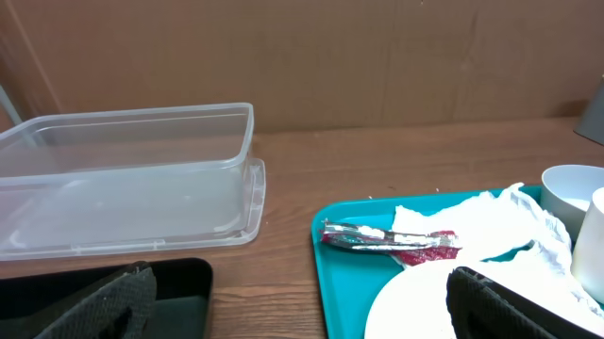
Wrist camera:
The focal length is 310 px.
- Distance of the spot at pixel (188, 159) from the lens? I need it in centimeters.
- 48.7 centimeters
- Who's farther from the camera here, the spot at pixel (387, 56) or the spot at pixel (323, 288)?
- The spot at pixel (387, 56)
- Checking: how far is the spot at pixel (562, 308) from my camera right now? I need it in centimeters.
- 24.3 centimeters
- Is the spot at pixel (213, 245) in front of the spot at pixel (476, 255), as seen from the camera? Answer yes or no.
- No
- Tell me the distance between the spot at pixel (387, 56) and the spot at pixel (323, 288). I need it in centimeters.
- 43.6 centimeters
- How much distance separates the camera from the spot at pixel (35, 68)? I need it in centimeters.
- 52.2 centimeters
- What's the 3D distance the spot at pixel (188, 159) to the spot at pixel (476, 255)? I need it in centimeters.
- 41.2 centimeters
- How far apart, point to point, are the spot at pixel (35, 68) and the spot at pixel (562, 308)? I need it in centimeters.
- 77.9 centimeters
